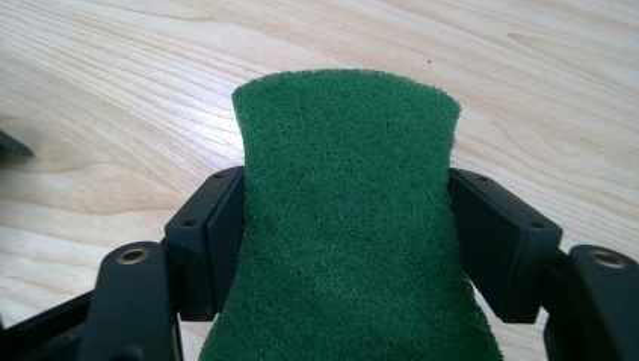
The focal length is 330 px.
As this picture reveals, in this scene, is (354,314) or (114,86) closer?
(354,314)

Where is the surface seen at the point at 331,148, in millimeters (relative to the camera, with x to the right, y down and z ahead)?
(3, -8, 88)

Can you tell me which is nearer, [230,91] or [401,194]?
[401,194]

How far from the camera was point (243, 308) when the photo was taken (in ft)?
0.246

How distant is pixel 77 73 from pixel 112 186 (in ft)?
0.229

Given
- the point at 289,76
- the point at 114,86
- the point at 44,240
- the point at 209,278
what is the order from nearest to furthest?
the point at 209,278 < the point at 289,76 < the point at 44,240 < the point at 114,86

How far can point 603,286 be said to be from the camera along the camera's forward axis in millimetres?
56

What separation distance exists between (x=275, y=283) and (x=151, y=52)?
153mm

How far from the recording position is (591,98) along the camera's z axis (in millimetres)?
169

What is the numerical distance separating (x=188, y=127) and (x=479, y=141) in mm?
138

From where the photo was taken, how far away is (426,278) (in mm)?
79

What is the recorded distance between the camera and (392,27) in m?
0.184

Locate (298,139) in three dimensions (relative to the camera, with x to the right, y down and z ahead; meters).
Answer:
(-0.006, -0.011, 0.089)

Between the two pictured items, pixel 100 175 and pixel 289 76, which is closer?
pixel 289 76

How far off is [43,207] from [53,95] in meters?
0.059

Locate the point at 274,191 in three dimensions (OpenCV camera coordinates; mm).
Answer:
(-12, 3, 85)

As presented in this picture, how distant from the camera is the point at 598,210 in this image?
0.145m

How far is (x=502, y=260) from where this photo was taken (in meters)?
0.073

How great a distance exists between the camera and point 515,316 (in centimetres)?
7.2

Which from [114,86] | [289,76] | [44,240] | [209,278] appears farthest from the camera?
[114,86]

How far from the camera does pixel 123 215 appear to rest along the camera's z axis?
0.135m

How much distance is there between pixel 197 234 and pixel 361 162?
44 millimetres

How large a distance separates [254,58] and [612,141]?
0.602 feet
